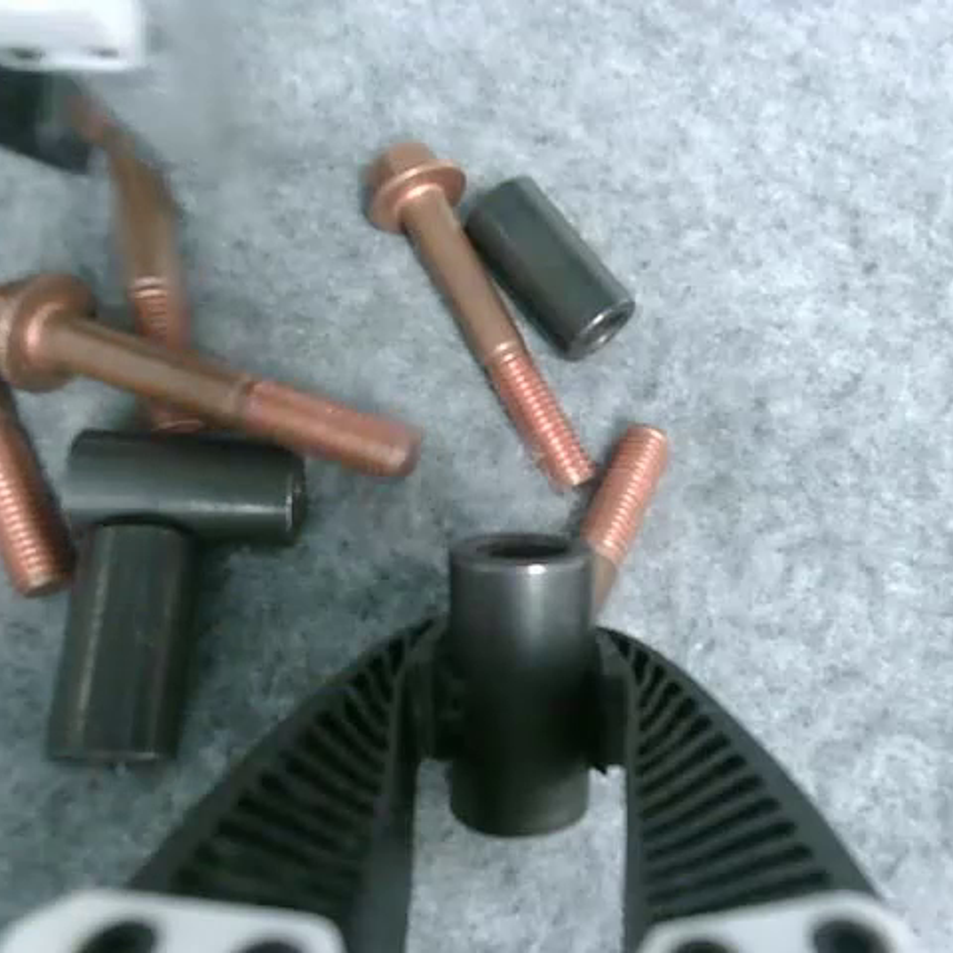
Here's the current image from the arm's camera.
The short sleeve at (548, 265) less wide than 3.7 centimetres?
Yes.
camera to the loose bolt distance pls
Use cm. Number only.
16.7
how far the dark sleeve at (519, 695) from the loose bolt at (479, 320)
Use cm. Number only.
7.9
